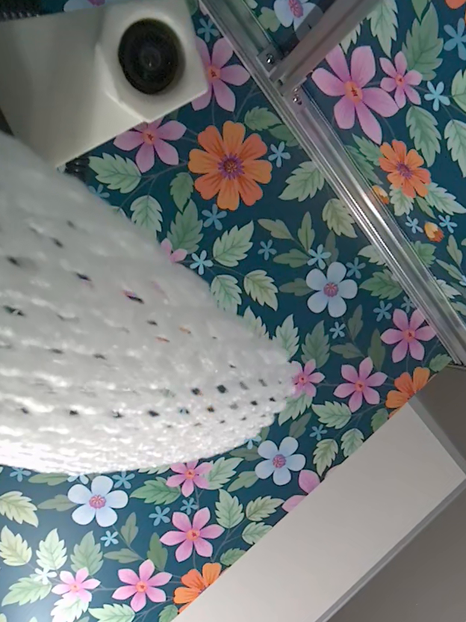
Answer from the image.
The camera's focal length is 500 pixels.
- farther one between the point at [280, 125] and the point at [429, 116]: point at [280, 125]
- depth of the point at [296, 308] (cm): 85.3
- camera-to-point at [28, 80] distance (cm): 19.5
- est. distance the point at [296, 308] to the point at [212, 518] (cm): 38.6
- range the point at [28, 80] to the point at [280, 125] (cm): 68.2
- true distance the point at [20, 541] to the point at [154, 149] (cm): 63.9
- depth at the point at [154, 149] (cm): 79.9
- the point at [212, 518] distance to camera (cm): 82.7
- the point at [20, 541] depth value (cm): 76.0
